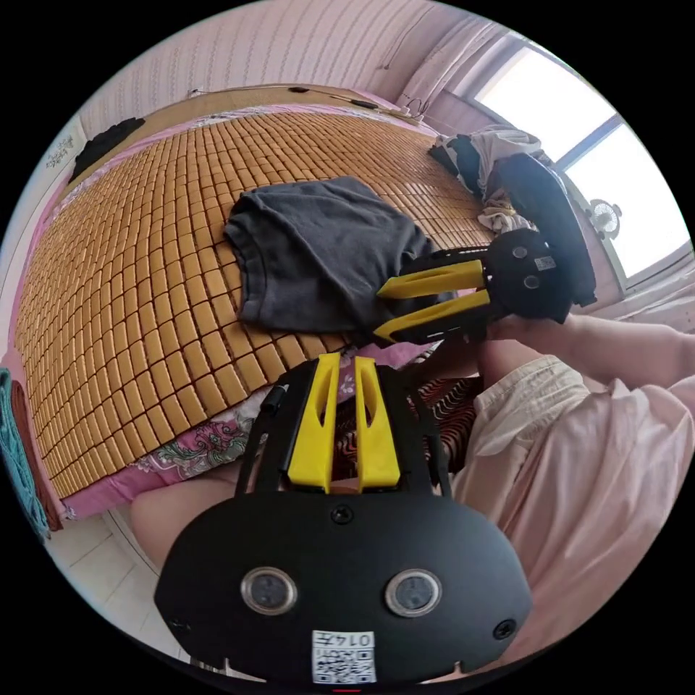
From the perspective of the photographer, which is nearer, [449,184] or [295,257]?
[295,257]

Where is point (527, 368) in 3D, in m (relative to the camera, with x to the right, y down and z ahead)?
(0.267, 0.019, 0.235)

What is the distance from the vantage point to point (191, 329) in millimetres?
183

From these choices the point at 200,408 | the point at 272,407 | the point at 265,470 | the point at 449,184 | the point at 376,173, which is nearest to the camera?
the point at 265,470

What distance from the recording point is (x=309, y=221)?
9.82 inches

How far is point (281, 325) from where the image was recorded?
210 mm

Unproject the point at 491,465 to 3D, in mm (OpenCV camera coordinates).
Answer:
(160, 123, 174)

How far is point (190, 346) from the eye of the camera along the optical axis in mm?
180

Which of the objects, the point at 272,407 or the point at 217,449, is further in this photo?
the point at 217,449

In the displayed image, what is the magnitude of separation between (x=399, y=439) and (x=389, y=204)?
0.40 meters

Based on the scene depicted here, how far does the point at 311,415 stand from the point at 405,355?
0.750 ft

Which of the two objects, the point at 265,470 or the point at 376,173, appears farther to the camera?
the point at 376,173

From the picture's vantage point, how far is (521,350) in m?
0.28

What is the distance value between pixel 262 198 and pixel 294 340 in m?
0.22

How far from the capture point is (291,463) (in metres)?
0.06

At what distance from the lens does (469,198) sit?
476 mm

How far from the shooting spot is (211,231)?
21.1 cm

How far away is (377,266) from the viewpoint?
25.6 centimetres

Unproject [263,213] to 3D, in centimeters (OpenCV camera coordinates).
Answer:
(-11.8, -19.5, 22.5)

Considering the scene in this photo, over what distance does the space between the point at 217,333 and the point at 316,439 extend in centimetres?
18.6

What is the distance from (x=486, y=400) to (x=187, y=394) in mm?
375

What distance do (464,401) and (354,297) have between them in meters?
0.24

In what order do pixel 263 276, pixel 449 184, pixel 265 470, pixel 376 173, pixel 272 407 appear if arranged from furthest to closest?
pixel 449 184, pixel 376 173, pixel 263 276, pixel 272 407, pixel 265 470
